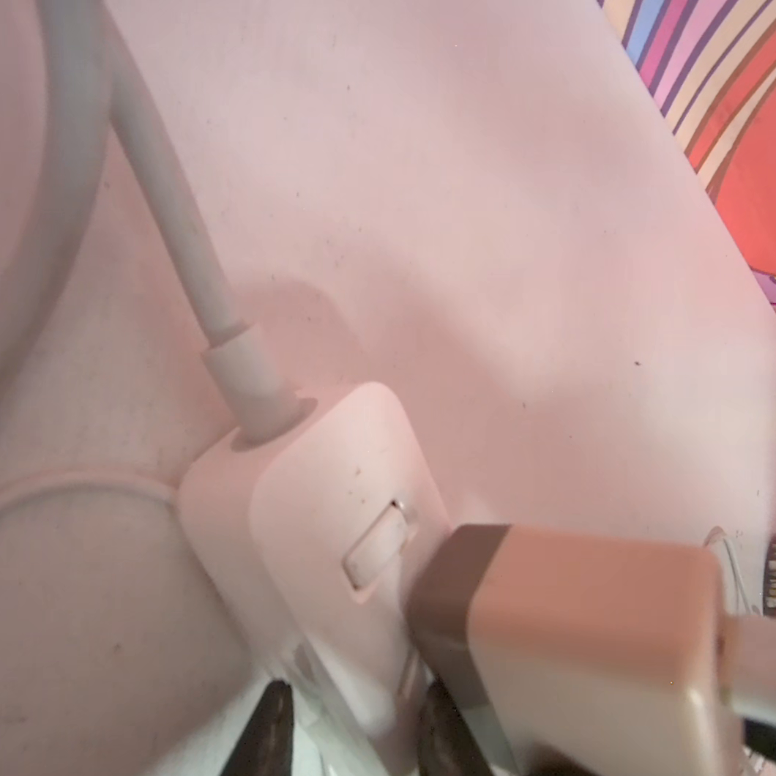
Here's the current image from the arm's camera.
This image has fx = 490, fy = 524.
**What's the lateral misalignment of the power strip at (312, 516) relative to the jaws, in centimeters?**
Left: 0.6 cm

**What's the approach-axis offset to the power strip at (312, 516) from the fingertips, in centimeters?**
0.8 cm

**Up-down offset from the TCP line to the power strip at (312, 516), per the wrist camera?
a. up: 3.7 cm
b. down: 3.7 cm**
a

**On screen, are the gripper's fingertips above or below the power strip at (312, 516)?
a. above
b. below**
b

